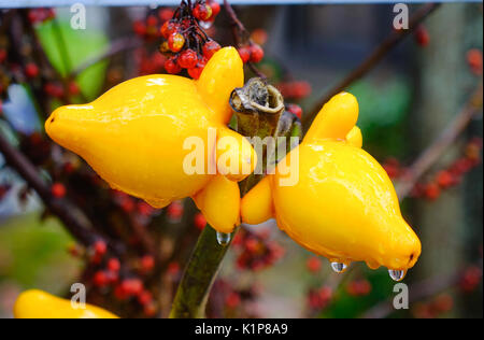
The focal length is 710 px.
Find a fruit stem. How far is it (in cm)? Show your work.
Pixel: (207, 249)
Endpoints: (185, 317), (267, 85)
Size in pixels = √((267 − 185)² + (317 − 85)²) = 246 px
Actual size ≈ 8.2 cm
Distance = focal length × actual size / size in pixels = 710 × 8.2 / 246 = 23.7 cm
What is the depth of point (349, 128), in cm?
22.5
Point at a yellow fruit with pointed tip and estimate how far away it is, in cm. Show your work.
Pixel: (164, 136)
Endpoints: (45, 127), (250, 144)
Size in pixels = √((250 − 45)² + (144 − 127)²) = 206 px
Actual size ≈ 6.0 cm
Distance = focal length × actual size / size in pixels = 710 × 6.0 / 206 = 20.7 cm
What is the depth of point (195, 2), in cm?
23.5
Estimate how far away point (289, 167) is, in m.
0.21
